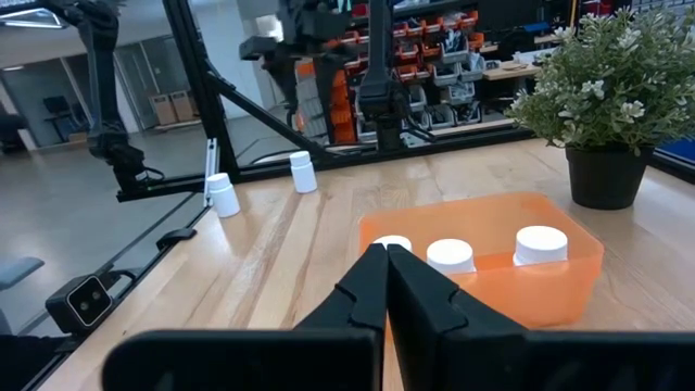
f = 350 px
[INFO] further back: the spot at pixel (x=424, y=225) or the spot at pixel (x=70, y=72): the spot at pixel (x=70, y=72)
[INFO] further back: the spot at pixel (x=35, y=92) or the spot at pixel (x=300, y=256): the spot at pixel (x=35, y=92)
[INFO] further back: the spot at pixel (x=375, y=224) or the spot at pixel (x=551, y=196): the spot at pixel (x=551, y=196)
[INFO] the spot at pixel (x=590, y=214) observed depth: 41.8 centimetres
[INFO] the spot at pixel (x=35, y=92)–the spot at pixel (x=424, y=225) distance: 529.2 centimetres
